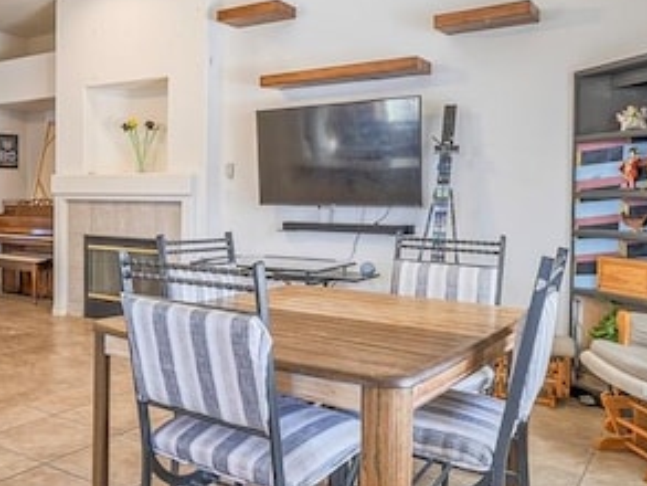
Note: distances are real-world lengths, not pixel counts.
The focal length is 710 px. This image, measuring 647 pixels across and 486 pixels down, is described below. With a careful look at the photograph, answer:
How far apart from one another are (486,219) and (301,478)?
3.38 meters

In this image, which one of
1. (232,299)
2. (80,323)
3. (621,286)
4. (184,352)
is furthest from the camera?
(80,323)

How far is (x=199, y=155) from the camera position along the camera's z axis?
5.58 metres

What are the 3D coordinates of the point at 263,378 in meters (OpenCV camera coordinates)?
(-0.15, 0.33, 1.73)

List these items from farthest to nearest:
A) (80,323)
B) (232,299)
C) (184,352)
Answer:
(80,323)
(232,299)
(184,352)

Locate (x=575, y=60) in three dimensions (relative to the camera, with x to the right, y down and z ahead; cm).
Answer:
(149, -113, 471)

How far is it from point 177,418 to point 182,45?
417cm

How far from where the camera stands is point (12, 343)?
201 inches

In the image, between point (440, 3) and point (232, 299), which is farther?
point (440, 3)

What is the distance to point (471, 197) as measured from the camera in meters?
5.00

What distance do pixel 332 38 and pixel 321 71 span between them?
34 cm

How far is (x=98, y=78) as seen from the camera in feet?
19.9

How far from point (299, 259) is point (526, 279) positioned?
1515 mm

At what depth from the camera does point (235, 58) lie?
5.67 m

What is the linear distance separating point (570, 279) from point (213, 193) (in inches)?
103

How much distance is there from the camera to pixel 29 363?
4536mm

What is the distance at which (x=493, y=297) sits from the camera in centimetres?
306

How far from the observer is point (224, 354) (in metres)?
1.73

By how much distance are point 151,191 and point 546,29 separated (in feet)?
10.1

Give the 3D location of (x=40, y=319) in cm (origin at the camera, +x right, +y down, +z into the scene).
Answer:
(-259, 71, 613)

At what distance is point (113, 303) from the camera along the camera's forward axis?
6186 millimetres

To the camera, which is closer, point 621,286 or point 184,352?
point 184,352
